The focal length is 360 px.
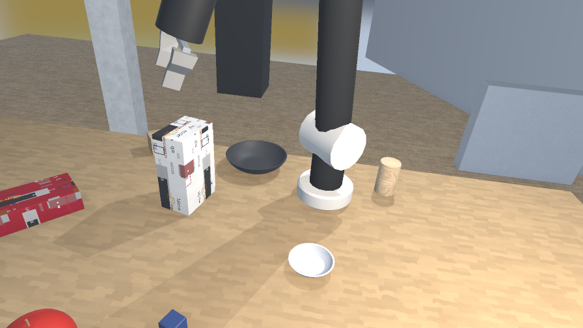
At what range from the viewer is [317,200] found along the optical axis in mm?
736

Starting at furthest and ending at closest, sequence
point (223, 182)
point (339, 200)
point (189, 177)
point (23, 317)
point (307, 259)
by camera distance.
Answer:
point (223, 182) → point (339, 200) → point (189, 177) → point (307, 259) → point (23, 317)

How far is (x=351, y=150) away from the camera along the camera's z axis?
2.305 feet

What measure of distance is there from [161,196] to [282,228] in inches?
9.67

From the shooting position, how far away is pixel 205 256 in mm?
616

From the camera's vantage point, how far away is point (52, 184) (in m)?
0.689

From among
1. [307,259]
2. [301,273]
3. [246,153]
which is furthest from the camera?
[246,153]

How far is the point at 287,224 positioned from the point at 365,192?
218 millimetres

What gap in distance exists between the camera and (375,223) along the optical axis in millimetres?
725

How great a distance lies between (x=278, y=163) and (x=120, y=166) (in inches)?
14.49

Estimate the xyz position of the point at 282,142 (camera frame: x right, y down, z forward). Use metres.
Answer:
(-0.072, -0.174, 2.964)

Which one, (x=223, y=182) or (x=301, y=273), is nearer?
(x=301, y=273)

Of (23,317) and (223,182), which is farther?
(223,182)

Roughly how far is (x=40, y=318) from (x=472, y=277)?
0.632m

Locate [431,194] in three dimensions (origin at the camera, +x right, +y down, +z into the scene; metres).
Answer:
(0.324, 0.070, 0.833)

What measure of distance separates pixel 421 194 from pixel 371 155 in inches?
82.19

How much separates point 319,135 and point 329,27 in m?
0.198

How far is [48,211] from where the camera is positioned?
2.145 feet

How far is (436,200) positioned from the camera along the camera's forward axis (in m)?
0.811

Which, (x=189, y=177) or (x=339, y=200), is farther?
(x=339, y=200)

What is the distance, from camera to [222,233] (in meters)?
0.666

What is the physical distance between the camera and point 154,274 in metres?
0.573

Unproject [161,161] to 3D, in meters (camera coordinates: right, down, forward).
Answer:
(-0.238, -0.004, 0.662)
